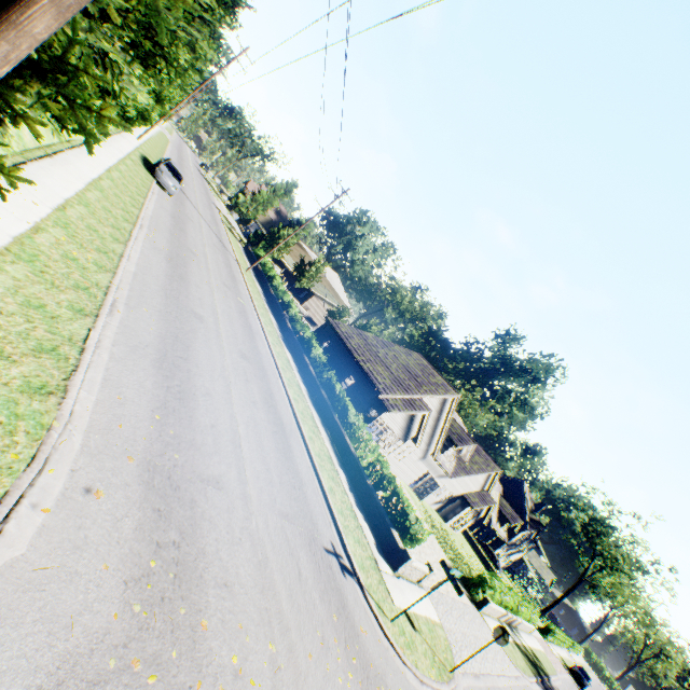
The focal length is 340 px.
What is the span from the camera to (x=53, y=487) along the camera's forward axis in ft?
14.9

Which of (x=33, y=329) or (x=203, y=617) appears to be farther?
(x=33, y=329)

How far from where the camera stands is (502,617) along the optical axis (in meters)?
25.2

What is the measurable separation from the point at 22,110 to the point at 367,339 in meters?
23.8

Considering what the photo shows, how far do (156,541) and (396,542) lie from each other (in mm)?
10682

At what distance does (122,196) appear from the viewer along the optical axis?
1498 cm

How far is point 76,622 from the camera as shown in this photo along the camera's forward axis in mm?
3791

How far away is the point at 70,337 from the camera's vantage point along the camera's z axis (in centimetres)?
652

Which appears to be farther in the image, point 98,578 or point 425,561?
point 425,561

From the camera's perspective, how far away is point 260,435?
11.1 meters

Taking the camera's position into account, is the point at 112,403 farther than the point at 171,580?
Yes

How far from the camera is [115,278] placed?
31.4 ft

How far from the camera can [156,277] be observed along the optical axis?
12.5 m

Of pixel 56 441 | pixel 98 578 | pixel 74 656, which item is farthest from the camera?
pixel 56 441

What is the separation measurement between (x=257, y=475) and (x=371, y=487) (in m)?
7.72

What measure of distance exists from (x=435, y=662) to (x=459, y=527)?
1156 inches

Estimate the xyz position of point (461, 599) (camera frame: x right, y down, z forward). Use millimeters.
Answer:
(6659, 14516, 19641)

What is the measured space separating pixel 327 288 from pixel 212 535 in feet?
213

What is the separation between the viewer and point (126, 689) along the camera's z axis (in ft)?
12.4

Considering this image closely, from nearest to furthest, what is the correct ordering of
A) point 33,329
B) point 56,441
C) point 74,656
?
point 74,656 → point 56,441 → point 33,329

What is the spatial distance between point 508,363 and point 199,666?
8069 cm

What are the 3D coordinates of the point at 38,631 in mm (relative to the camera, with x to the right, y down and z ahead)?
(-3096, 2889, 3482)

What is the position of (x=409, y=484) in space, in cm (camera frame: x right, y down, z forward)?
(563, 1226, 3030)
